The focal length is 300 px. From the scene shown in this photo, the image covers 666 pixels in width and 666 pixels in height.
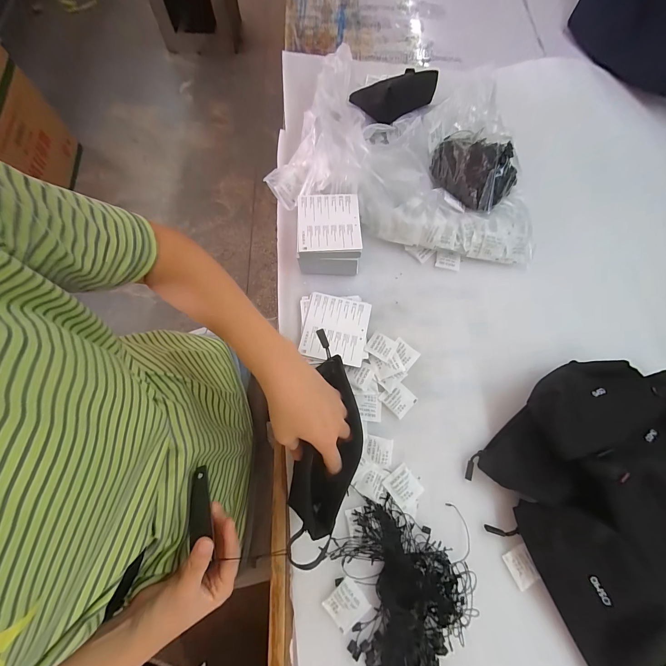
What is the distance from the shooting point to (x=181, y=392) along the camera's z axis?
0.359 meters

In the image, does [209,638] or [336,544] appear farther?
[209,638]

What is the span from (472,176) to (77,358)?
1.826 feet

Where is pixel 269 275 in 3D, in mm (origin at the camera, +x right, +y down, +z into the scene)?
(-292, -263, 1383)

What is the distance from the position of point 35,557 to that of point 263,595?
1.908 feet

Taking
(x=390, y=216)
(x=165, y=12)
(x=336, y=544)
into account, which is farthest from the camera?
(x=165, y=12)

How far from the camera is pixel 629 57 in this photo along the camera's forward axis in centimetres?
66.6

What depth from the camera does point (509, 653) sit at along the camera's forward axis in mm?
332

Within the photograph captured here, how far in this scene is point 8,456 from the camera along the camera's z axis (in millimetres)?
177

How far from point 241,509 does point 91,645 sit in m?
0.177

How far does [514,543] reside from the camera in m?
0.369

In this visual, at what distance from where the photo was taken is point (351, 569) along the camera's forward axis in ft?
1.147

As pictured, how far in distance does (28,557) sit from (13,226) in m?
0.209

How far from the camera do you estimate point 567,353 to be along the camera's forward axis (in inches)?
18.25

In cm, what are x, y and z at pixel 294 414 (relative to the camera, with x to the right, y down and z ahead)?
(-3.8, 8.0, 29.6)

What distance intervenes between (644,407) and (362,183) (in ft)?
1.571

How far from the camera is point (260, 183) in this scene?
5.029 feet

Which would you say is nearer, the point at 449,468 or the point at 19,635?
the point at 19,635

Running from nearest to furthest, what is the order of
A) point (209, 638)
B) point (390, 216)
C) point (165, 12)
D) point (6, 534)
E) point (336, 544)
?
point (6, 534), point (336, 544), point (390, 216), point (209, 638), point (165, 12)

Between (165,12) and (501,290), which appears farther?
(165,12)

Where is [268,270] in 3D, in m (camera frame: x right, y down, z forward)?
(-0.298, -0.289, 1.399)

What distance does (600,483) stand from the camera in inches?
13.10

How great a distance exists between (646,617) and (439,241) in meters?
0.497
